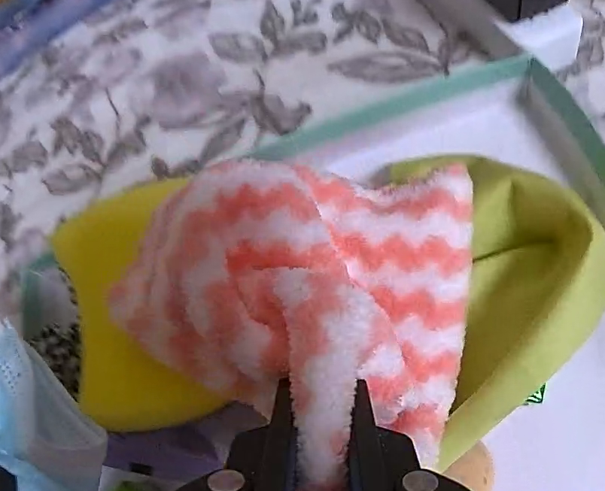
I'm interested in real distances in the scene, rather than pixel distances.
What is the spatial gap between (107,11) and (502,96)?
35.4 centimetres

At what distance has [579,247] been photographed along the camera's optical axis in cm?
12.5

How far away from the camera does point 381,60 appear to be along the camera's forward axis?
247mm

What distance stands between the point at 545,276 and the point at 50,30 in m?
0.465

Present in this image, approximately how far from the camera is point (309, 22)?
0.898ft

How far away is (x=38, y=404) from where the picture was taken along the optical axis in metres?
0.141

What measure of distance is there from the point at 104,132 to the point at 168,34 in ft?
0.299

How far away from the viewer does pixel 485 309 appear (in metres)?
0.148

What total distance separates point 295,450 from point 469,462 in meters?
0.086

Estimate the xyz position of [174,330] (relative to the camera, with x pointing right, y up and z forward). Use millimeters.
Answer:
(-39, -25, 133)

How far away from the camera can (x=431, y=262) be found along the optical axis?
0.139 metres

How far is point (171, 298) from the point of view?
0.131 m

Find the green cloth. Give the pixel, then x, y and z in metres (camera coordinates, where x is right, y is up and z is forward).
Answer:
[533, 268], at (0.080, -0.007, 0.146)

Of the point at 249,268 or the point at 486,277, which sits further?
the point at 486,277

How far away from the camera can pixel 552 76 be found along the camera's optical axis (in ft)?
0.583

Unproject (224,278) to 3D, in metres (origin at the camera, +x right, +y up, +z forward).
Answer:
(-0.021, -0.009, 0.124)

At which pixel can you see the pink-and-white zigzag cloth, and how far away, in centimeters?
(307,283), 11.6 centimeters

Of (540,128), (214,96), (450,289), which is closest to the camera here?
(450,289)

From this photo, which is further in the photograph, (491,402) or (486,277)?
(486,277)
